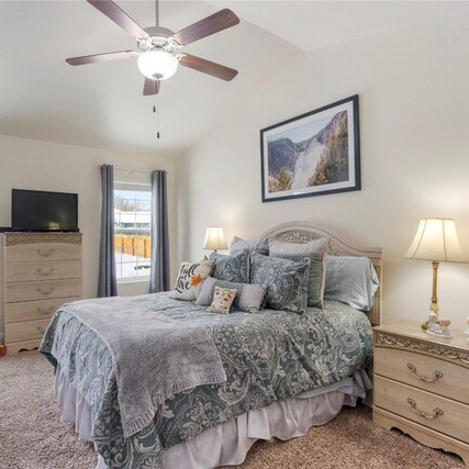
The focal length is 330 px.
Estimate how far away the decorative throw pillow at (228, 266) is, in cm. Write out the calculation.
Edge pixels: (212, 266), (250, 266)
Physical span ≈ 31.4 cm
Span in the image = 250 - 212 = 38 px
Depth = focal length * physical span / span in the image = 330 * 31.4 / 38 = 272.7 cm
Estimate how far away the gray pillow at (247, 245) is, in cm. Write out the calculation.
Edge pixels: (230, 245), (268, 247)
Physical span ≈ 38.2 cm
Span in the image = sqrt((268 - 230)^2 + (247 - 245)^2) = 38 px
Depth = focal length * physical span / span in the image = 330 * 38.2 / 38 = 331.7 cm
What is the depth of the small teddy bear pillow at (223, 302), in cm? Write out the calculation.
Edge pixels: (226, 287), (217, 313)
Physical span ≈ 19.4 cm
Span in the image = sqrt((226 - 217)^2 + (313 - 287)^2) = 28 px
Depth = focal length * physical span / span in the image = 330 * 19.4 / 28 = 228.6 cm
